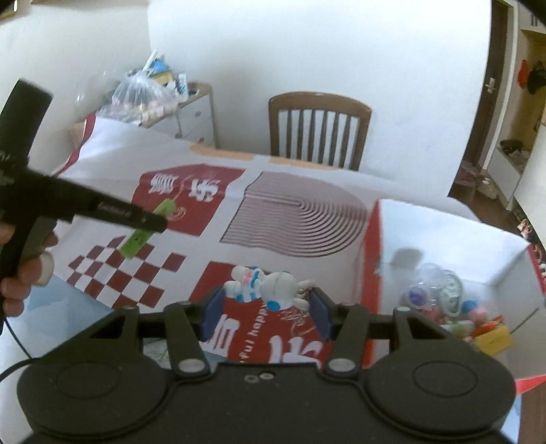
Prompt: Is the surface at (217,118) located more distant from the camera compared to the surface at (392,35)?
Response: Yes

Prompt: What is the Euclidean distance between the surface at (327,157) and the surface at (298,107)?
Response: ~0.297 m

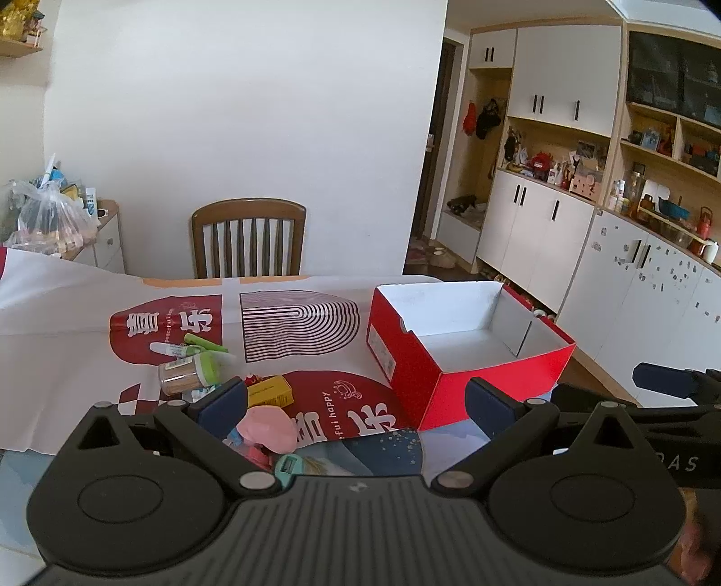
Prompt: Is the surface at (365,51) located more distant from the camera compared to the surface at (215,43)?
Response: Yes

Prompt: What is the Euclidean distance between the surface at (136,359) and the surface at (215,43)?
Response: ~1.143 m

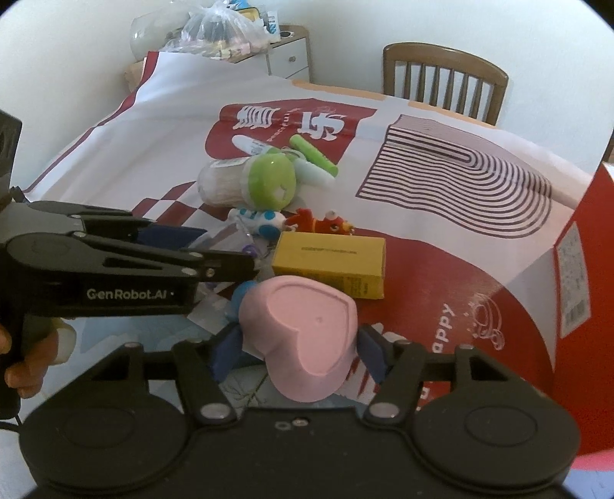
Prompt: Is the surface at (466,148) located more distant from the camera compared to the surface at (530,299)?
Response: Yes

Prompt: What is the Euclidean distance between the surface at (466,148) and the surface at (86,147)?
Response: ~0.699 m

